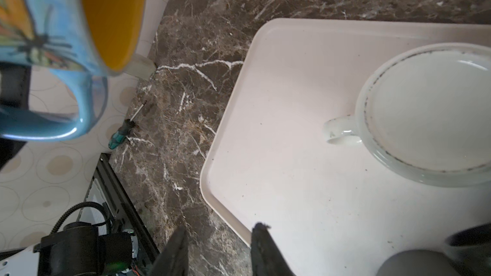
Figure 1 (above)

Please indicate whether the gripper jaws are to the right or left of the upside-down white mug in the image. left
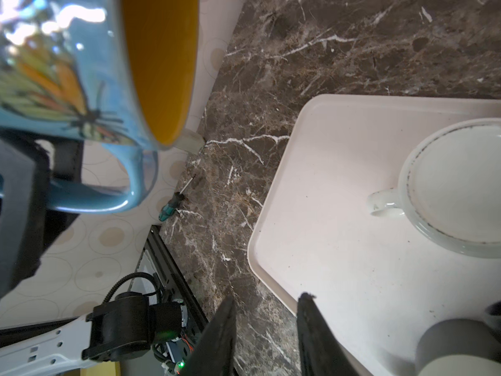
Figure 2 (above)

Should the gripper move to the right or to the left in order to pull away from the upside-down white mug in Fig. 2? left
